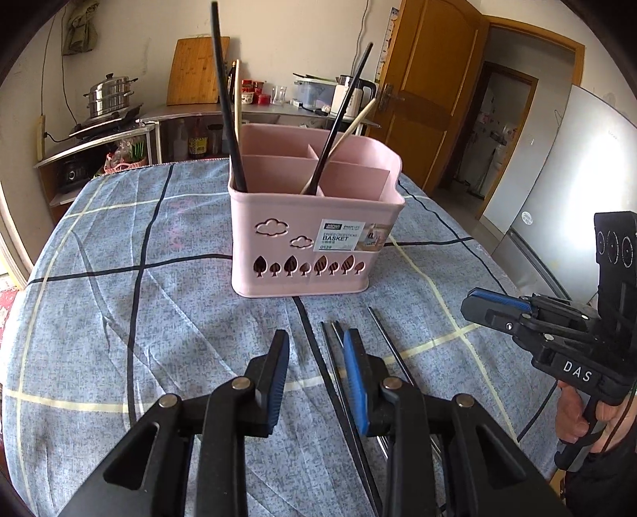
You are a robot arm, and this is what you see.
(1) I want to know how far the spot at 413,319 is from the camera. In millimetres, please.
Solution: The z-distance from the camera to the spot at 413,319 is 246 millimetres.
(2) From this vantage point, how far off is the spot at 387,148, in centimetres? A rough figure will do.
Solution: In camera coordinates, the spot at 387,148 has a depth of 21 centimetres.
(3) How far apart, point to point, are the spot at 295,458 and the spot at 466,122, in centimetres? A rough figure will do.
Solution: The straight-line distance between the spot at 295,458 and the spot at 466,122 is 352 centimetres.
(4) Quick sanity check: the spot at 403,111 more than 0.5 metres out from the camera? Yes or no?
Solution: Yes.
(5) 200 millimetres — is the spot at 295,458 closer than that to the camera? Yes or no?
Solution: Yes.
